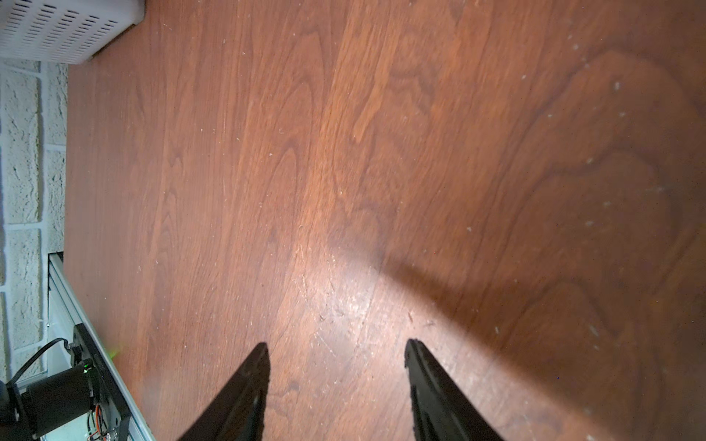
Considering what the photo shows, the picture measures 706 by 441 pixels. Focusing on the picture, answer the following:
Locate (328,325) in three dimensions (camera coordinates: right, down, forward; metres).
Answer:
(-0.009, 0.060, 0.148)

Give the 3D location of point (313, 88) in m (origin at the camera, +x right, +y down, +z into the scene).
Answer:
(-0.017, -0.070, 0.144)

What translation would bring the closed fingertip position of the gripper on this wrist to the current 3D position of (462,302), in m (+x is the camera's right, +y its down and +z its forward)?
(0.052, -0.016, 0.013)

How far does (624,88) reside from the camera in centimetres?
8.0

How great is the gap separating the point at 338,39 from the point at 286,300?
14.8cm

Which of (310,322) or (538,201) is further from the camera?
(310,322)

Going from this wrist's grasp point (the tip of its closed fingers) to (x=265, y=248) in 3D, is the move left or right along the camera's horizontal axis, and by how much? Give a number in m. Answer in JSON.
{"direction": "left", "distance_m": 0.055}

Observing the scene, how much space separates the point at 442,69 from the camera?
0.108m

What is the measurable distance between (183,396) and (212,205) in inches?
7.46

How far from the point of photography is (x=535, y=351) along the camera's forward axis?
0.096m

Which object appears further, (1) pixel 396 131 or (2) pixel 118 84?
(2) pixel 118 84

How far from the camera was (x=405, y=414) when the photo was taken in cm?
12.5

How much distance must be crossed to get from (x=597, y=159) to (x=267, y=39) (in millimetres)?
180

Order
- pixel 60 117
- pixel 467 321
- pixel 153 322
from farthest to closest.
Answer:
pixel 60 117 → pixel 153 322 → pixel 467 321

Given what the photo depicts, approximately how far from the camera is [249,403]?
74 millimetres

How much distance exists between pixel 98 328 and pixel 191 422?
0.257m

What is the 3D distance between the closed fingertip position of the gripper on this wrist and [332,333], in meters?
0.053

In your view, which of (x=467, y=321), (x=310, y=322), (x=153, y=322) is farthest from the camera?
(x=153, y=322)

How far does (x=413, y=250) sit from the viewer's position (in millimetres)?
118

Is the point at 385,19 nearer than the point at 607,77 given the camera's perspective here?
No

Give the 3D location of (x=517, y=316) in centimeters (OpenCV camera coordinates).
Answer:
(6.9, 3.7, 9.8)

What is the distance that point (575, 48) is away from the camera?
0.280ft

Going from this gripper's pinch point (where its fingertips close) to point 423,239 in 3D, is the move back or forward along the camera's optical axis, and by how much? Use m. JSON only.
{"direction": "forward", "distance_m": 0.020}

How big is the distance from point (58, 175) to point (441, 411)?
0.713 m

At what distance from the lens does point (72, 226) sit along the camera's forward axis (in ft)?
1.359

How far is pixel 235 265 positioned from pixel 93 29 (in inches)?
11.07

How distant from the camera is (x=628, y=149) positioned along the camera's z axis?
8.0cm
